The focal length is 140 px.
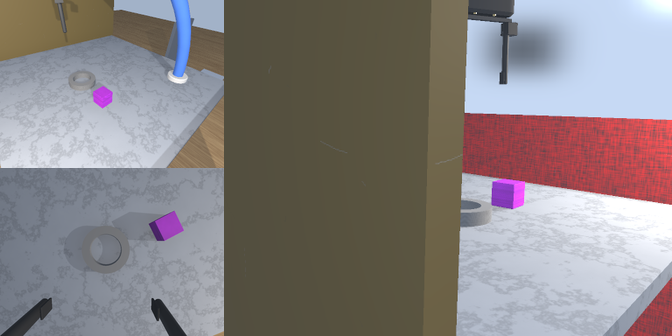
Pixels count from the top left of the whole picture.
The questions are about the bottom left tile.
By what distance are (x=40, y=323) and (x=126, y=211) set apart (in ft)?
1.203

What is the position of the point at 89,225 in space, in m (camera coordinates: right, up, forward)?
(-0.056, 0.067, 0.363)

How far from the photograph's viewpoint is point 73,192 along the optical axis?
1.168 ft

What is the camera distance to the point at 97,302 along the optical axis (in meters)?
0.377

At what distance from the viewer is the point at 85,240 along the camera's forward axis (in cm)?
34.1

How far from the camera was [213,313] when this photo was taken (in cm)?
38.6

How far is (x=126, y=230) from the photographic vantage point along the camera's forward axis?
0.365 m

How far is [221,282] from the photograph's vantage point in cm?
38.1

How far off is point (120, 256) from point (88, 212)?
135 millimetres

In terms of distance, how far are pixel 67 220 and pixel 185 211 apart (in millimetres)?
299

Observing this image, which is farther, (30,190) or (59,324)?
(59,324)

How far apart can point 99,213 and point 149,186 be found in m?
0.139

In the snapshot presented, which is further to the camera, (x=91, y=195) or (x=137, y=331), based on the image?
(x=137, y=331)

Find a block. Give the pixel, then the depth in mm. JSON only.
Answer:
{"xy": [166, 226], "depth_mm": 318}

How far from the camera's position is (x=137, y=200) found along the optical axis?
14.21 inches

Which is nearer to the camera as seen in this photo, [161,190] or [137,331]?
[161,190]

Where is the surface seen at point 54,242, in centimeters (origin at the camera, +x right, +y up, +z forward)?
(-14.4, 2.3, 36.4)

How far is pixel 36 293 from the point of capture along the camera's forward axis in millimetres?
372
